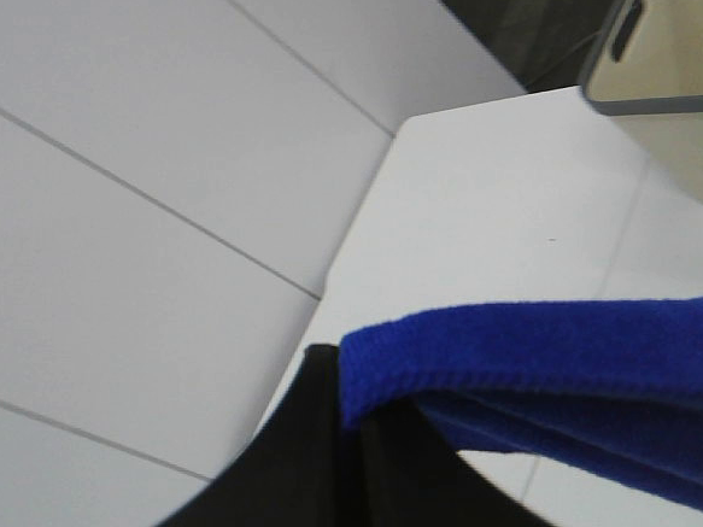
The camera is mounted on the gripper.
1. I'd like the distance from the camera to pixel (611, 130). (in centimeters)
83.5 centimeters
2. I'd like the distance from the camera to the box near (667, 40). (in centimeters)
65.8 centimeters
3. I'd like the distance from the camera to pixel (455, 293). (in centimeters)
91.5 centimeters
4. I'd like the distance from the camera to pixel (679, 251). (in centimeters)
67.6 centimeters
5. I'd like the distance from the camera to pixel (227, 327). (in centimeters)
111.0 centimeters
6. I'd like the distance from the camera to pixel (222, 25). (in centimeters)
105.7 centimeters
